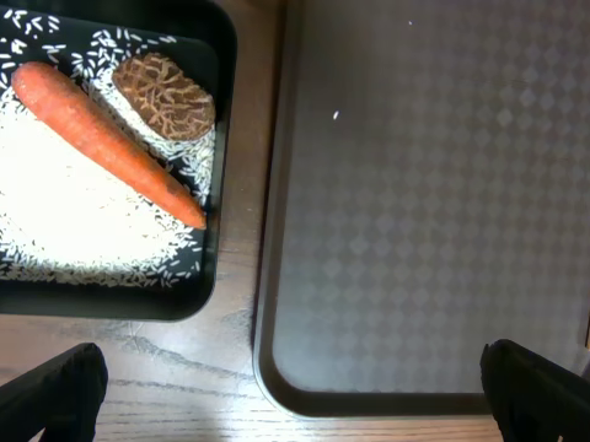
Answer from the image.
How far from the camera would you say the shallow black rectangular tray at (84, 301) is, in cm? ~25.2 cm.
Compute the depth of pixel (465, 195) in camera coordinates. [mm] ~302 mm.
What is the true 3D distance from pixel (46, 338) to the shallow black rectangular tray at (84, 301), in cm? ~3.9 cm.
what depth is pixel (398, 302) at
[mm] ~298 mm.
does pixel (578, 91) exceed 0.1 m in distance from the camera Yes.
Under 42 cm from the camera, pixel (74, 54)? Yes.
